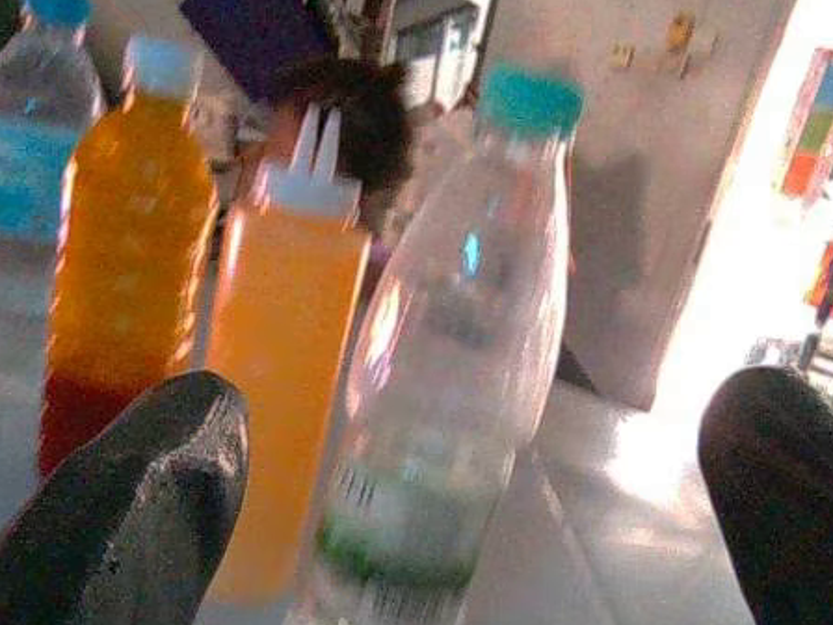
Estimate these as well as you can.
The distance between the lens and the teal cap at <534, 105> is 0.212m.
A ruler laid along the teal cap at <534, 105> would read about 0.029m.
